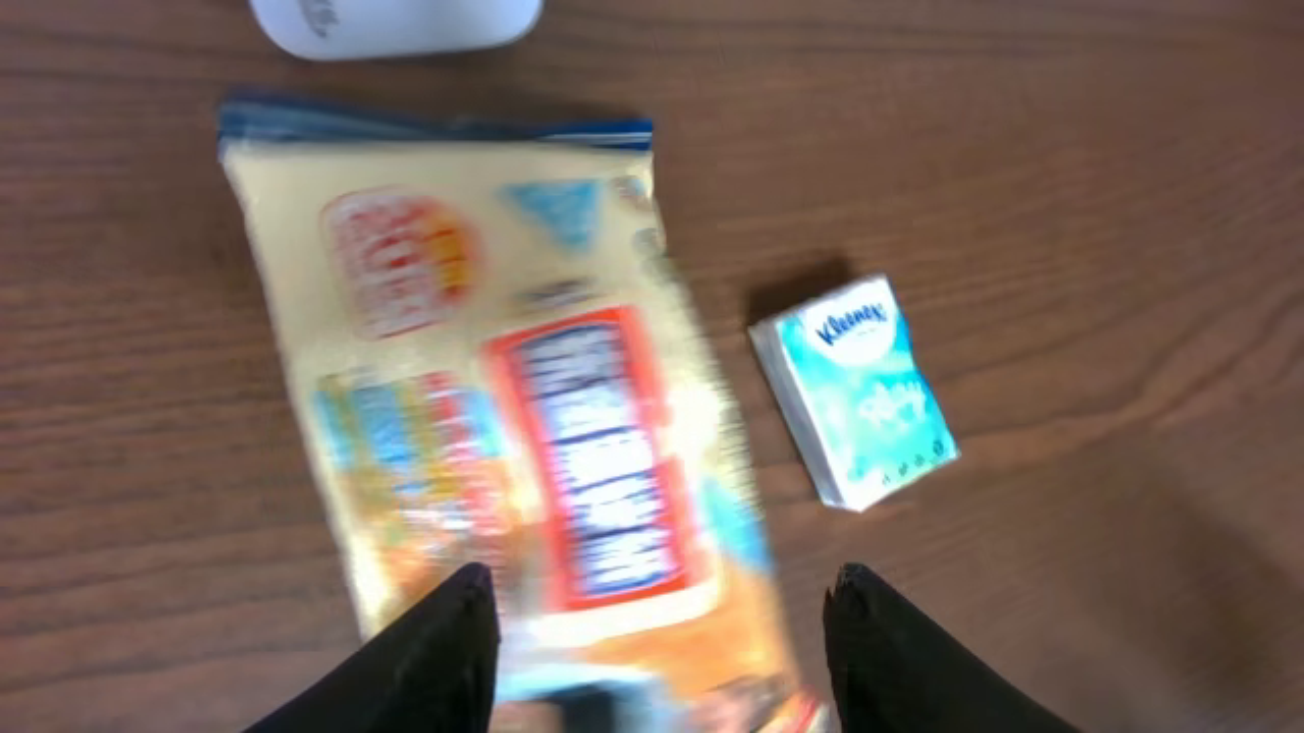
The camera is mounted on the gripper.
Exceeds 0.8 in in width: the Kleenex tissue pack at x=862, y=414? yes
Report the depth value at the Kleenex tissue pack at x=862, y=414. Around 22.9 cm.
